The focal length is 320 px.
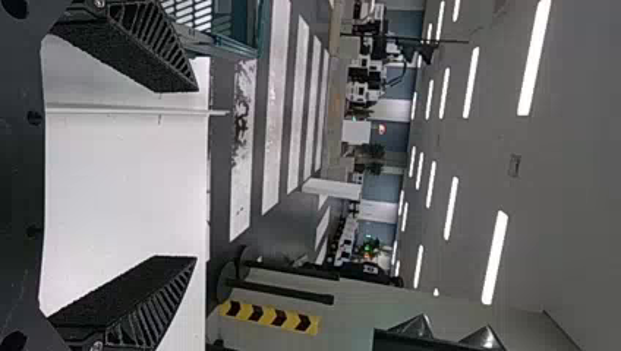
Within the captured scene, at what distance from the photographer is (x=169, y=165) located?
1.663ft

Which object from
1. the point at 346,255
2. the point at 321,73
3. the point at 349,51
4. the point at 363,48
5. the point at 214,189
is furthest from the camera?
the point at 346,255

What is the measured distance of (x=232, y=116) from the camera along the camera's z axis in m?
2.374

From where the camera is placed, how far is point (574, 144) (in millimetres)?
2621

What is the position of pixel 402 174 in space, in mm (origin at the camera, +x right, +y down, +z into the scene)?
(3980, 31, 13855)

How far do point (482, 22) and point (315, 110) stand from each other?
11.050 feet

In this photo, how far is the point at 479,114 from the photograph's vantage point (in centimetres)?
520.1

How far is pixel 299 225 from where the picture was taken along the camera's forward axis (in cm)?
524.9

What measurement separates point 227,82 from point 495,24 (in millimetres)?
4714

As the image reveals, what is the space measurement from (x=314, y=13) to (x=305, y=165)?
7.428 feet

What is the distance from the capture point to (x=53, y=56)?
322 millimetres

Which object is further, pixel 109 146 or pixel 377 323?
pixel 377 323

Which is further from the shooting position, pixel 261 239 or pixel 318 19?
pixel 318 19

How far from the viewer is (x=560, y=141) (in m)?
2.842

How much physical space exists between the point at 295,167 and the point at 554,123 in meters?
2.963

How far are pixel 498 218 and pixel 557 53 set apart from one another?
6.296ft

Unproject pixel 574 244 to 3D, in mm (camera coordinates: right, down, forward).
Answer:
(2073, 559, 2469)

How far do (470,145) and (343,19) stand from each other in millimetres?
3491

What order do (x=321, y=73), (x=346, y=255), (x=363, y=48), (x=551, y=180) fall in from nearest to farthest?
1. (x=551, y=180)
2. (x=321, y=73)
3. (x=363, y=48)
4. (x=346, y=255)

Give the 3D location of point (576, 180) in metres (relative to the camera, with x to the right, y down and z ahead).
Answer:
(2.154, 0.053, 2.551)

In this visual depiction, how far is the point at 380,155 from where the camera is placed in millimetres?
13970

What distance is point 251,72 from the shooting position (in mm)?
2618
